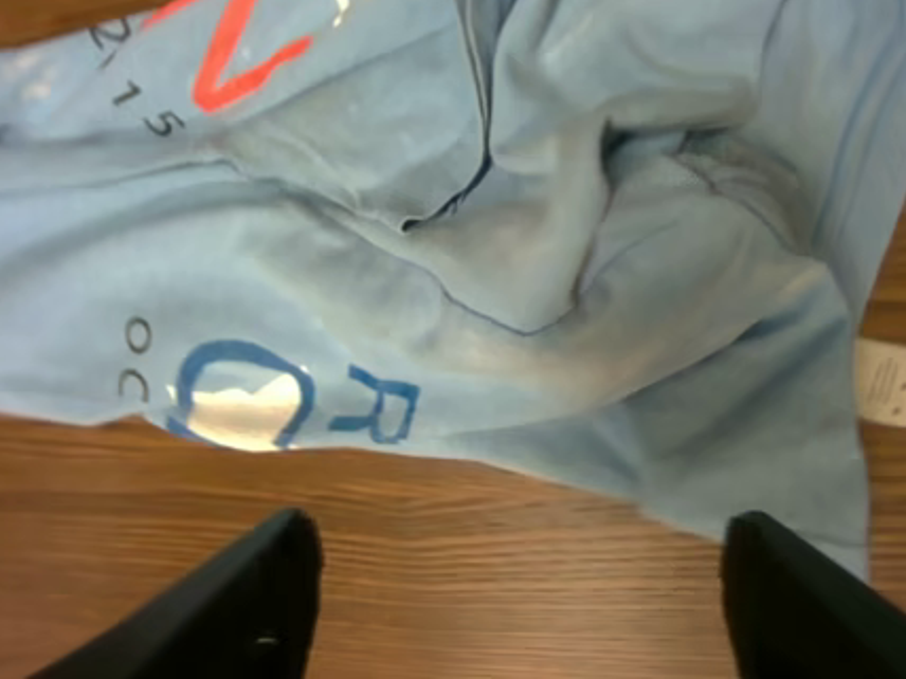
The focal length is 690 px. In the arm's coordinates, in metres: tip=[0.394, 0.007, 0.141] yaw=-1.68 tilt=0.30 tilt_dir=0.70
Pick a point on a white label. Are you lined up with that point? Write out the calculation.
White label: at (894, 364)
Spot straight below the gripper: (609, 318)
Error right in the picture ≈ 0.089 m
Error up in the picture ≈ -0.014 m
Picture right, in the arm's axes = (cos(yaw), sin(yaw)) = (cos(-1.68), sin(-1.68)) = (-0.109, -0.994)
Picture up, in the arm's axes = (-sin(yaw), cos(yaw)) = (0.994, -0.109)
Move = error right * picture right + error up * picture up = 0.089 * (-0.109, -0.994) + (-0.014) * (0.994, -0.109) = (-0.024, -0.087) m
Goal = tip + move = (0.394, 0.007) + (-0.024, -0.087) = (0.370, -0.080) m
Length of the move = sqrt((-0.024)^2 + (-0.087)^2) = 0.090 m
Lined up (within 0.02 m)? 0.090 >= 0.02, so no
